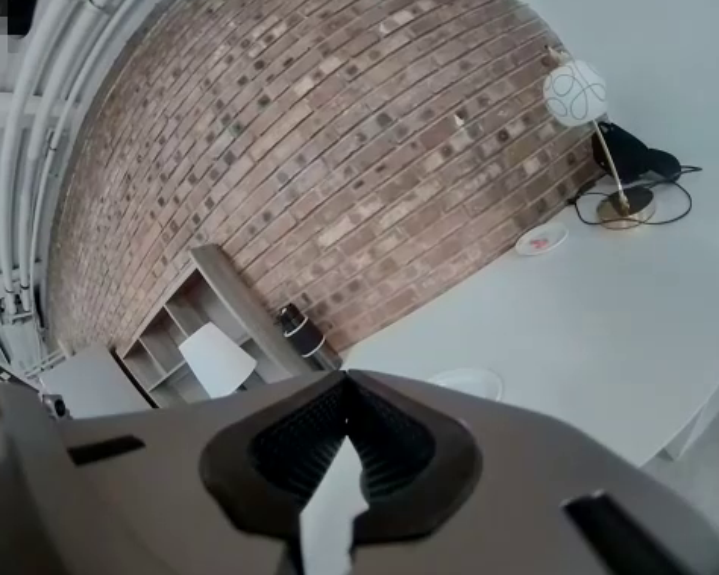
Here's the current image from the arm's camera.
As far as I can tell, point (x=161, y=266) is 783 mm from the camera.
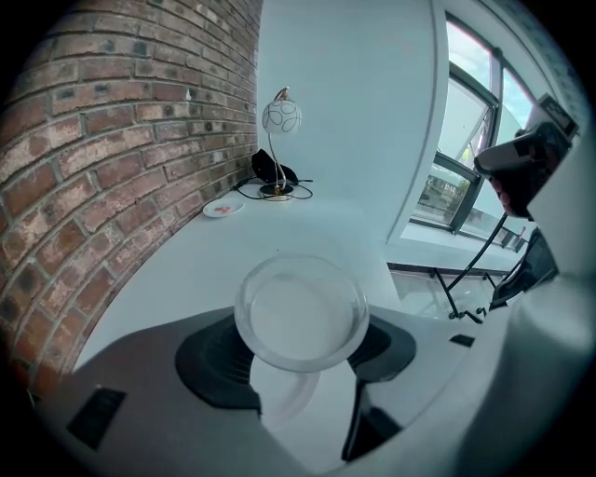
As far as I can tell, point (x=324, y=301) is 80 mm from the camera.
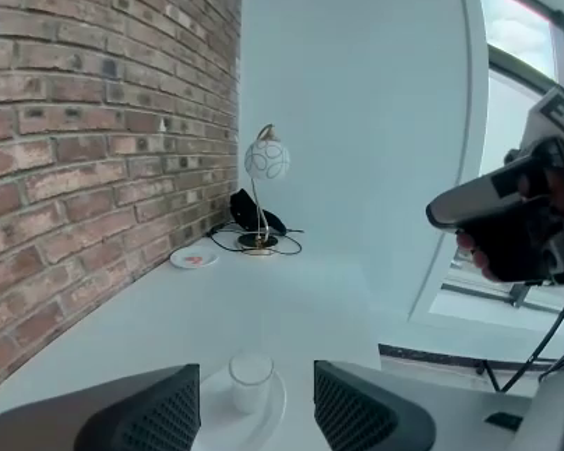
As far as I can tell, point (x=291, y=365) is 302 mm from the camera.
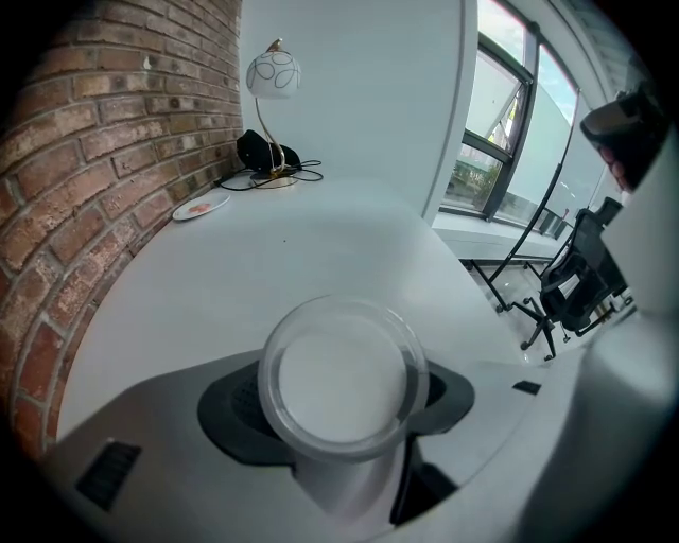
As far as I can tell, point (x=361, y=167) is 755 mm from the camera.
